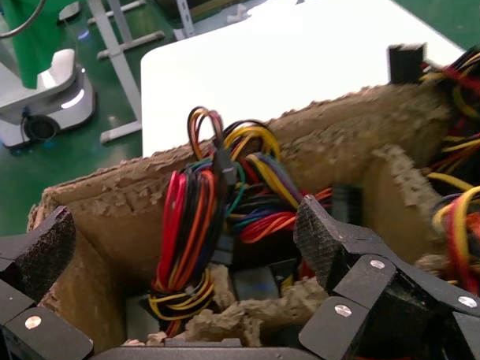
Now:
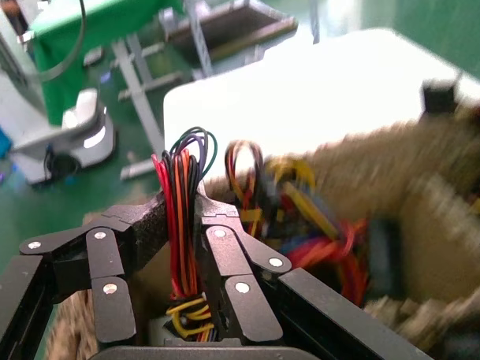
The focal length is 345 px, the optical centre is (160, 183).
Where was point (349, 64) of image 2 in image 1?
[331, 24]
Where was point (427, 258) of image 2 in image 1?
[385, 227]
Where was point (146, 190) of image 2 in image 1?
[128, 152]
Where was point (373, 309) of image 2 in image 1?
hidden
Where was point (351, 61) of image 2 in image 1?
[332, 22]
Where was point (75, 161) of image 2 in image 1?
[53, 124]
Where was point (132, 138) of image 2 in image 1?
[112, 100]
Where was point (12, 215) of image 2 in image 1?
out of view
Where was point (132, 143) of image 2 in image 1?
[112, 106]
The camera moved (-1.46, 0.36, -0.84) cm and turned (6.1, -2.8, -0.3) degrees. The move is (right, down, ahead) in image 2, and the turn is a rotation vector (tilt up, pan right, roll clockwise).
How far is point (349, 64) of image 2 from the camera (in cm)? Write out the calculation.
Match in image 1: (331, 24)
Lens distortion: small
Corrected for the turn = (331, 24) rotated by (-6.1, 2.8, 0.3) degrees = (345, 64)
Shift in x = 345 - 349 = -4 px, too small to triangulate
Depth: about 79.5 cm
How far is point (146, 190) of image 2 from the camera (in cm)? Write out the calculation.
Match in image 1: (128, 152)
Lens distortion: small
Corrected for the turn = (128, 152) rotated by (-6.1, 2.8, 0.3) degrees = (145, 189)
Shift in x = 145 - 146 = -1 px, too small to triangulate
Depth: about 177.4 cm
